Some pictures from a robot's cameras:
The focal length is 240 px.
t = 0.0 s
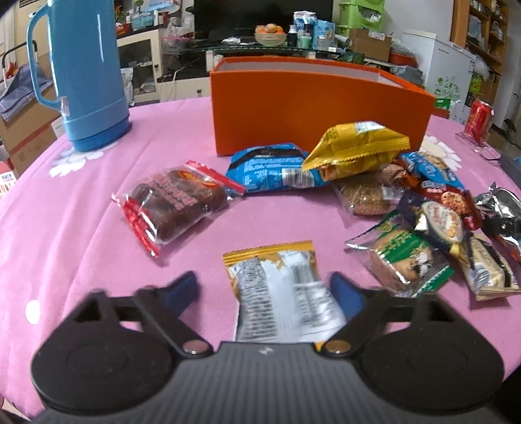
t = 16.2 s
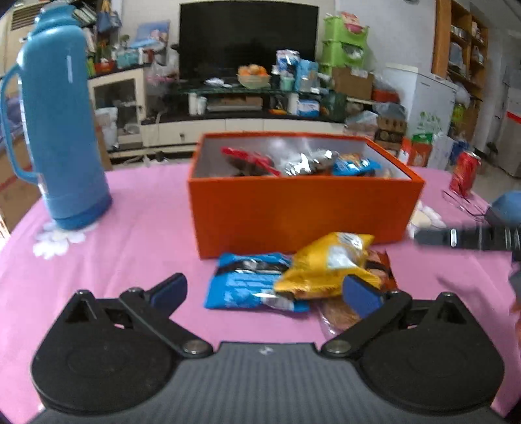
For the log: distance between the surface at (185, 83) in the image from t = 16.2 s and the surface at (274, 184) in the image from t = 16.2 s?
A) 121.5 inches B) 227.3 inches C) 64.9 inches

C) 64.9 inches

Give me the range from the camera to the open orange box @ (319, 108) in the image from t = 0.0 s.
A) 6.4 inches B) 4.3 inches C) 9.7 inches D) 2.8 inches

C) 9.7 inches

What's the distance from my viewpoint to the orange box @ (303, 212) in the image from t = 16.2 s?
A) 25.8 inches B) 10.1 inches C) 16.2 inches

B) 10.1 inches

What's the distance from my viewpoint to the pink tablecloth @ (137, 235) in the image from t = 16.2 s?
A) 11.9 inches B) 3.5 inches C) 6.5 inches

A) 11.9 inches

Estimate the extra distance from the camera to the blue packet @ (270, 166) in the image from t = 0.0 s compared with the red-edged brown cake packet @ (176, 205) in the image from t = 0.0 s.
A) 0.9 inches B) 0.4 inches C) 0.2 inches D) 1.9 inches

D) 1.9 inches

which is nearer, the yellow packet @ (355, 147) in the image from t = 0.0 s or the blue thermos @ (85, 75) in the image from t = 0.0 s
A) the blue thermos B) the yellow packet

B) the yellow packet

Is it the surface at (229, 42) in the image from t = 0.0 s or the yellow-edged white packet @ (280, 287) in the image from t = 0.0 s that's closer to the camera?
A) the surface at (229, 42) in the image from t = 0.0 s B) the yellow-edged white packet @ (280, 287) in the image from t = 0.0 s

B) the yellow-edged white packet @ (280, 287) in the image from t = 0.0 s

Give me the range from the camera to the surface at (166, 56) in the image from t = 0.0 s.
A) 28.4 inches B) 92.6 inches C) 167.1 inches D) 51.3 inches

D) 51.3 inches

